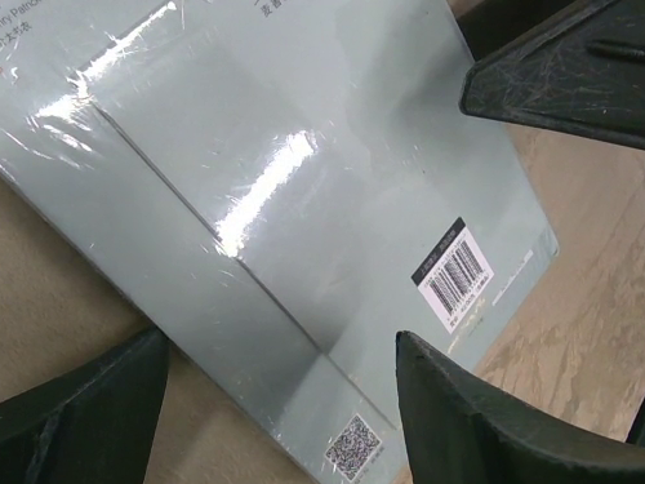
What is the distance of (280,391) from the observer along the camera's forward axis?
0.523 ft

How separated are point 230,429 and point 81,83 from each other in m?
0.121

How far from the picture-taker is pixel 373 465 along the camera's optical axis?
183 millimetres

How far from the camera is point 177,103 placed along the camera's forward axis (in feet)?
0.436

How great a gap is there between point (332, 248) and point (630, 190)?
0.816ft

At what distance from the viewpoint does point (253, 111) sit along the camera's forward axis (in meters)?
0.144

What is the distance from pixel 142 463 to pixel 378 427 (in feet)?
0.295

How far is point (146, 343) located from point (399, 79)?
117mm

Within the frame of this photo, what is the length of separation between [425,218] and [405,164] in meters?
0.021

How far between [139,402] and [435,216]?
119 millimetres

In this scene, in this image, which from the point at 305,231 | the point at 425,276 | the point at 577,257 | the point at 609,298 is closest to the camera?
the point at 305,231

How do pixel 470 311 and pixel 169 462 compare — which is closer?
pixel 169 462

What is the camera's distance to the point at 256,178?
5.78 inches

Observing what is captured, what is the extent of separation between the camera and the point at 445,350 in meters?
0.196

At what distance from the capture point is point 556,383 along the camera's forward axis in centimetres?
29.1

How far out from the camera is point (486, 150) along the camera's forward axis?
19.9 cm

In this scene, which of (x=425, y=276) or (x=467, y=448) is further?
(x=425, y=276)

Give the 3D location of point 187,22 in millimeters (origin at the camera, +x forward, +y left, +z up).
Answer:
(133, 36, 58)

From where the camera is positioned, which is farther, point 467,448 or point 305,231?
point 305,231

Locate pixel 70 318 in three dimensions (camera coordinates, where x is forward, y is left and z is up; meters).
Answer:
(0.144, 0.074, -0.022)

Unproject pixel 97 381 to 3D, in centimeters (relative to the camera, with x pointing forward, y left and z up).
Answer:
(9.7, 4.4, -2.7)

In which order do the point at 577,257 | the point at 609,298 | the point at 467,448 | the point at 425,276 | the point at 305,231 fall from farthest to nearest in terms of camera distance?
1. the point at 609,298
2. the point at 577,257
3. the point at 425,276
4. the point at 305,231
5. the point at 467,448

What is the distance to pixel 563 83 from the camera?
0.144 meters
